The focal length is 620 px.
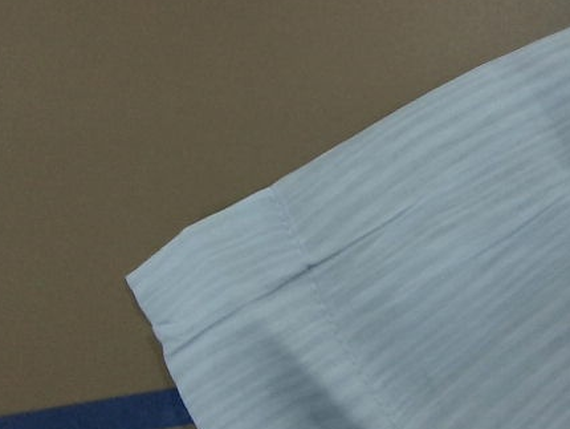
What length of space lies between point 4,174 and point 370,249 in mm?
108

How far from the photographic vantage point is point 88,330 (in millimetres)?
172

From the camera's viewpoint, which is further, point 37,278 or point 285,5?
point 285,5

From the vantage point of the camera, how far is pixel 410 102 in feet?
0.622

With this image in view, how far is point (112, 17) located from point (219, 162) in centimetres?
5.9

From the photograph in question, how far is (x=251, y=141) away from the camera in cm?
18.5

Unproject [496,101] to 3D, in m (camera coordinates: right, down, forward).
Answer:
(0.066, -0.035, 0.190)

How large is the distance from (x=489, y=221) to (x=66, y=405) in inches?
5.04

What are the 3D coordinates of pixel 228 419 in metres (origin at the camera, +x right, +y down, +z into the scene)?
(-0.015, 0.054, 0.167)

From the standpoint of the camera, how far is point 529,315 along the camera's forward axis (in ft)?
0.573

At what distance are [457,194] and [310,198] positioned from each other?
0.044 metres

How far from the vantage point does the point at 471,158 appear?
0.185 metres

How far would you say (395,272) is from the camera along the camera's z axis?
6.94 inches

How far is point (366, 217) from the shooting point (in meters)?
0.180

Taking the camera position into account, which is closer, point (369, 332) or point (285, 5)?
point (369, 332)

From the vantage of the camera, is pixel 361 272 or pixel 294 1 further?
pixel 294 1

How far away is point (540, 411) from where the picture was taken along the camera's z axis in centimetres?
16.9

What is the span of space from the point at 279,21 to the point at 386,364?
0.109 metres

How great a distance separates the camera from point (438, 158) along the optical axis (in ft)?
0.607

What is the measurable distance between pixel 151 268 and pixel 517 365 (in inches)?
4.14

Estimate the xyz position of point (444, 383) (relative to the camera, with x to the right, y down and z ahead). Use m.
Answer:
(0.043, 0.046, 0.170)
